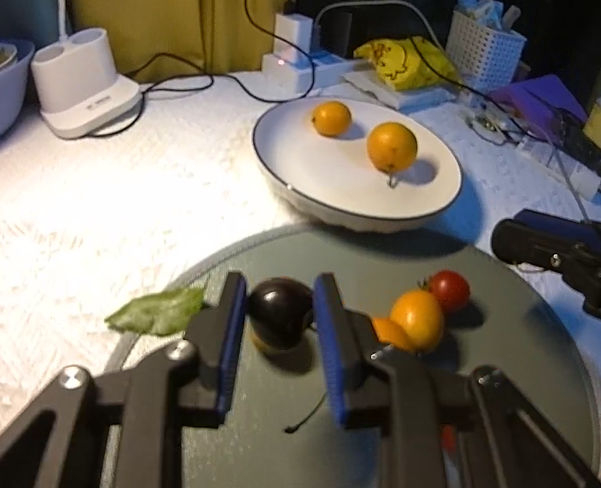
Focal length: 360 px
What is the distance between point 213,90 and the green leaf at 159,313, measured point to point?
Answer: Around 0.287 meters
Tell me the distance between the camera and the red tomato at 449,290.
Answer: Around 0.197 meters
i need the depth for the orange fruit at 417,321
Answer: Around 0.175 meters
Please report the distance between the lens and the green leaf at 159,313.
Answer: Around 0.184 meters
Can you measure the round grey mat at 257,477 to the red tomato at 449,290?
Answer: Around 0.145 meters
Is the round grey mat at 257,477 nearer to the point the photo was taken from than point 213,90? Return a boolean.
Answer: True
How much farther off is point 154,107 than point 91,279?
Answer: Around 0.141 meters
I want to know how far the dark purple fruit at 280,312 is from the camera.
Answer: Around 0.120 meters
